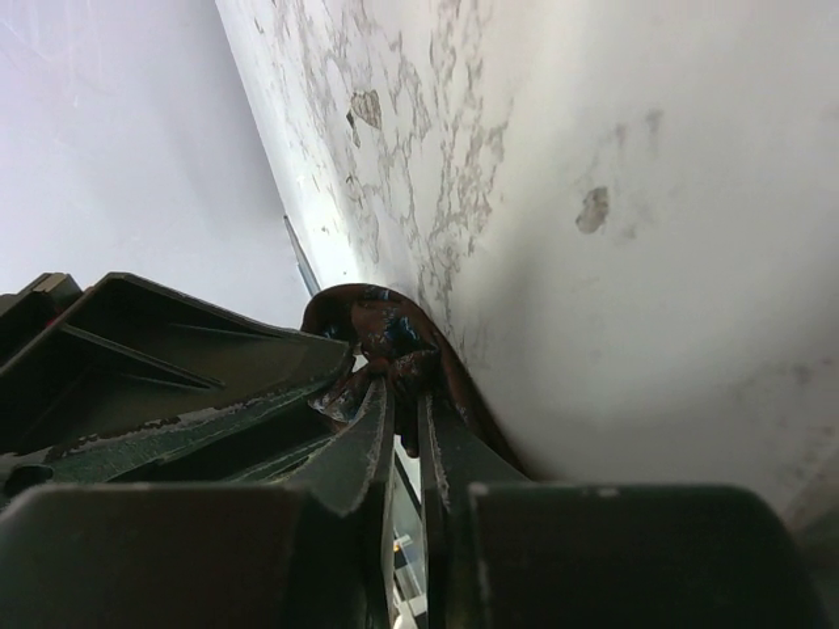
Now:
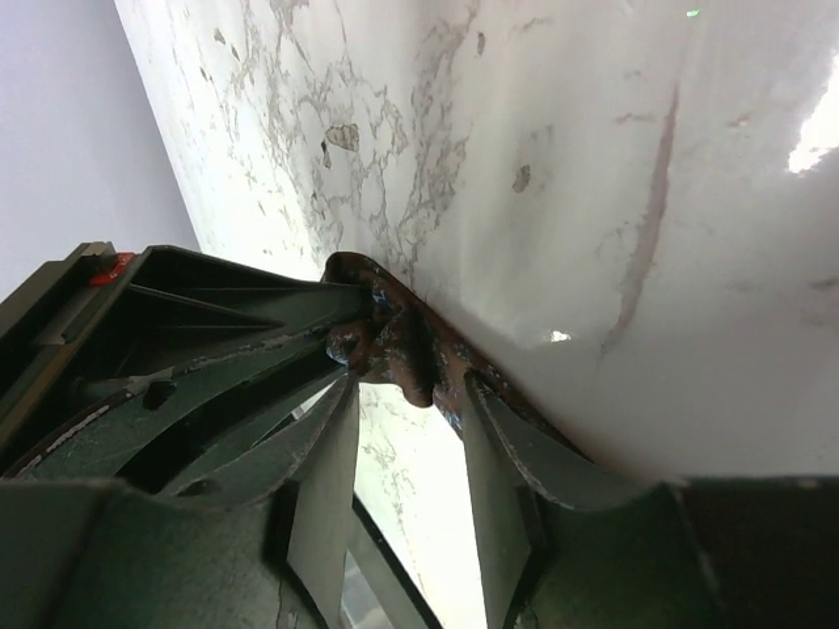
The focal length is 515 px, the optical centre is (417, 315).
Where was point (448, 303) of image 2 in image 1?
[489, 358]
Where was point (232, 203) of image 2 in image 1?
[296, 172]
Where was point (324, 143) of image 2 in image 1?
[350, 115]
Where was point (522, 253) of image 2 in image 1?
[589, 335]
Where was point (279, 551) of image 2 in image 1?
on the gripper
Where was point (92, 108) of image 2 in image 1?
[181, 66]
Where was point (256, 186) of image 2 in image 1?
[308, 158]
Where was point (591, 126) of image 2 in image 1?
[761, 122]
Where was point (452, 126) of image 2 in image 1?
[484, 102]
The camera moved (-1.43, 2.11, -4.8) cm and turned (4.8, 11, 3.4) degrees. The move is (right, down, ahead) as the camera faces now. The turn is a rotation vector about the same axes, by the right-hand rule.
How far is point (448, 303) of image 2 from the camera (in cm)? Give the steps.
Match in image 1: (489, 358)
Lens distortion: small
With the camera's turn undone = (489, 358) rotated by (-4.8, -11, -3.4) degrees = (394, 400)
Shift in y = 400 - 303 = 97 px
Pixels from centre = 400 - 315 = 85 px
Depth = (focal length * move down - pixels from centre * move ahead) / shift = (515 * 2.11 - 85 * (-4.8)) / 97 = (1086.65 - (-408)) / 97 = 1494.65 / 97 = 15.4 cm
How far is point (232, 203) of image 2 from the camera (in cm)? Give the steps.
Match in image 1: (296, 172)
Lens distortion: small
With the camera's turn undone = (296, 172) rotated by (-4.8, -11, -3.4) degrees = (181, 220)
Shift in x = 181 - 232 = -51 px
Pixels from centre = 181 - 417 = -236 px
Depth = (focal length * move right - pixels from centre * move ahead) / shift = (515 * (-1.43) - (-236) * (-4.8)) / (-51) = (-736.45 - 1132.8) / (-51) = -1869.25 / (-51) = 36.7 cm
